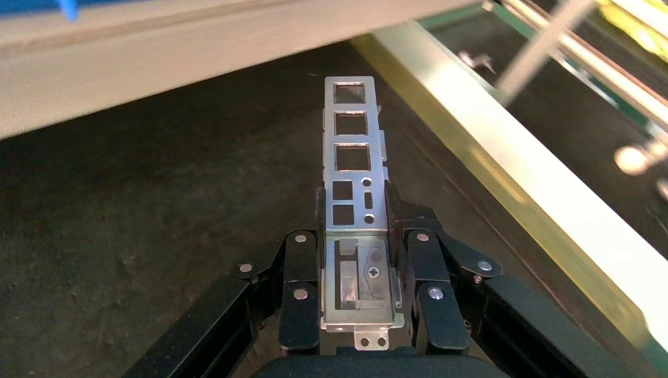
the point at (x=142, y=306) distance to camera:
23.1 centimeters
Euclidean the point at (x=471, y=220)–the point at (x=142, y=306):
27.4 centimeters
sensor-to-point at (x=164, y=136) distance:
29.8 centimeters
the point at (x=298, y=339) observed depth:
8.2 centimeters
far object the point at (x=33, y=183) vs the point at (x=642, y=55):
the point at (x=642, y=55)
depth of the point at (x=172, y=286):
24.2 centimeters
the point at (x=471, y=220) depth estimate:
31.9 centimeters
